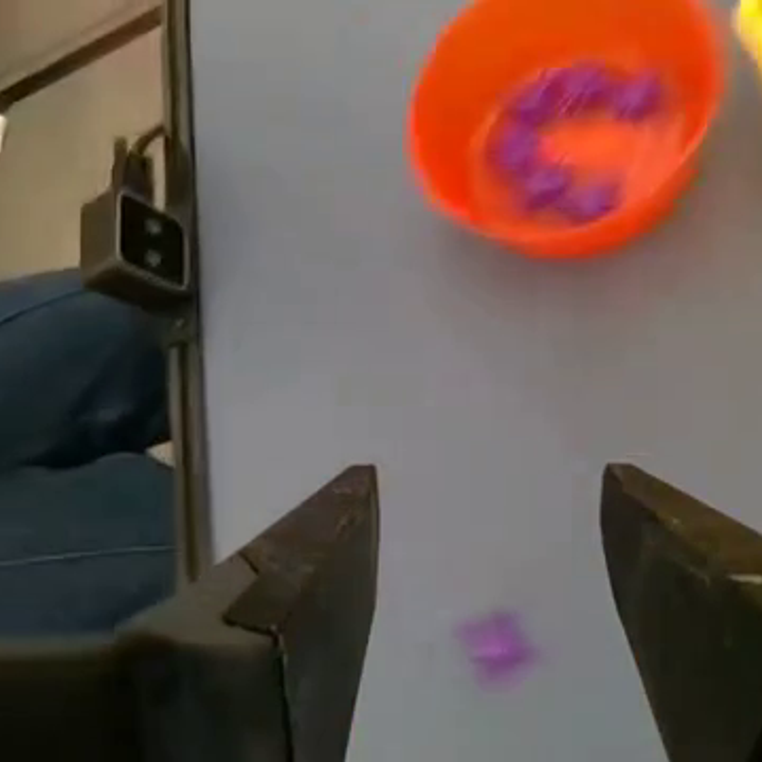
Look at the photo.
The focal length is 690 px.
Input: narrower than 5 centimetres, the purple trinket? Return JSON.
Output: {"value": true}
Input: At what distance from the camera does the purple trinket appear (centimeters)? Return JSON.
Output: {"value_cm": 26.0}
